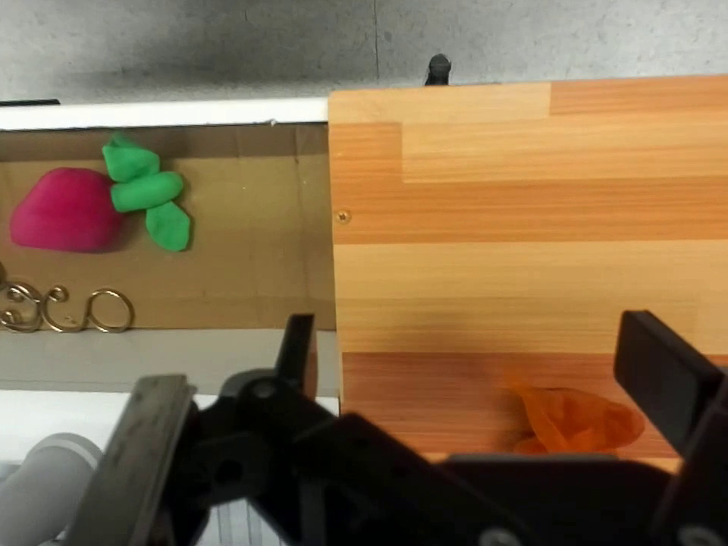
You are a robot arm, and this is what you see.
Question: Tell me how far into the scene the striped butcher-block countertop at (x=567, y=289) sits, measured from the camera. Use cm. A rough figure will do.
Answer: Roughly 30 centimetres

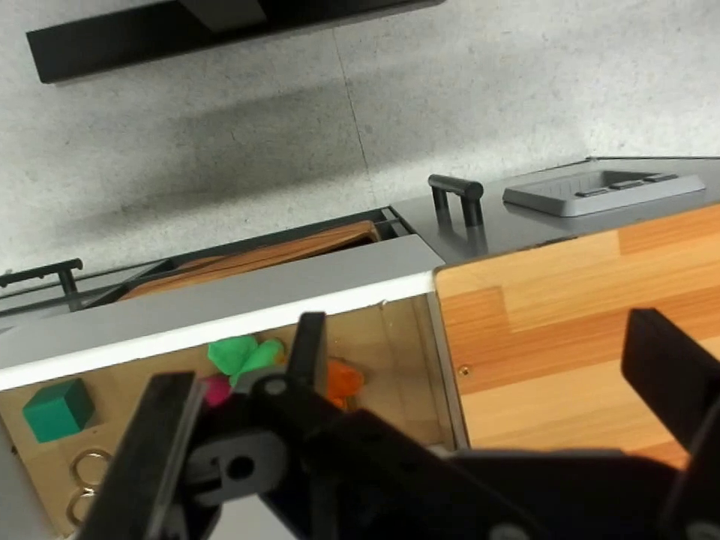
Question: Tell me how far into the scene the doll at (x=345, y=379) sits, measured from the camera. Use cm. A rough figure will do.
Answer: Roughly 41 centimetres

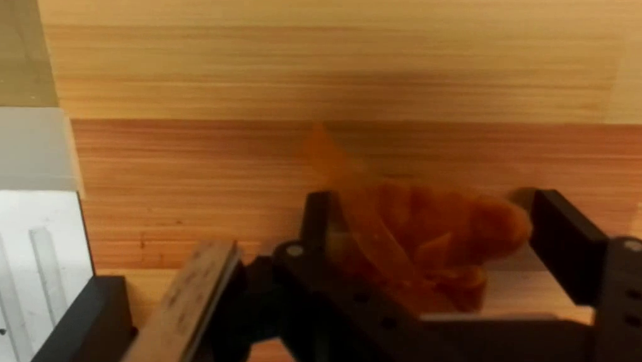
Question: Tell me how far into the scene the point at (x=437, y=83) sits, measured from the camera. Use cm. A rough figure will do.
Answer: Roughly 16 centimetres

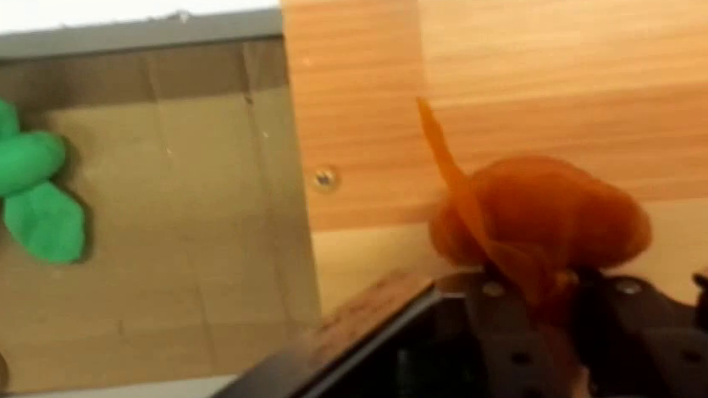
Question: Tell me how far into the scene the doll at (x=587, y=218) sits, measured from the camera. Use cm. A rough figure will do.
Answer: Roughly 14 centimetres

